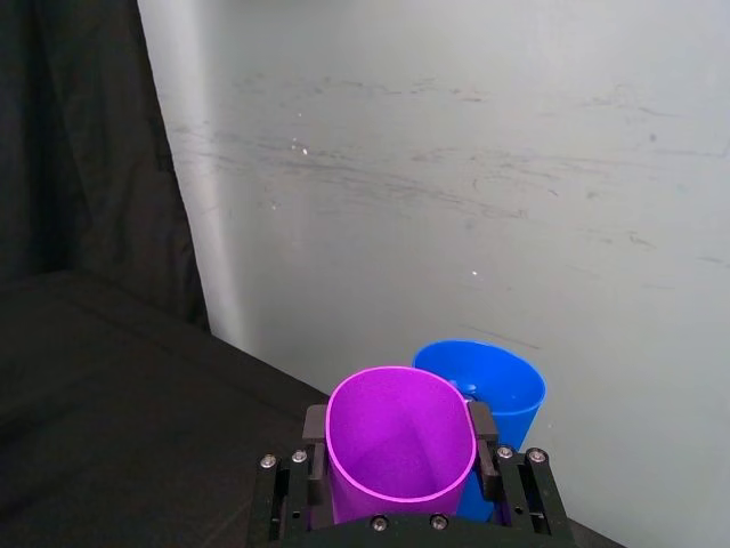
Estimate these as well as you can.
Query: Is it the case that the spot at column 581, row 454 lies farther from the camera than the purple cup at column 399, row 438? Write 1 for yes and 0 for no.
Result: 1
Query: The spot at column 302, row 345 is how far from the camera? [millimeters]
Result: The spot at column 302, row 345 sits about 944 millimeters away.
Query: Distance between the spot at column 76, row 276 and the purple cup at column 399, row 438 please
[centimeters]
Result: Around 72.1 centimeters.
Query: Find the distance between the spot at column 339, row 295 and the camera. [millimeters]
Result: Roughly 821 millimeters from the viewpoint.
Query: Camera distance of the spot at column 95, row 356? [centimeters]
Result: Somewhere near 52.2 centimeters.
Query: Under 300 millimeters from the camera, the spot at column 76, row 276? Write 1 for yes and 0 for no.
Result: 0
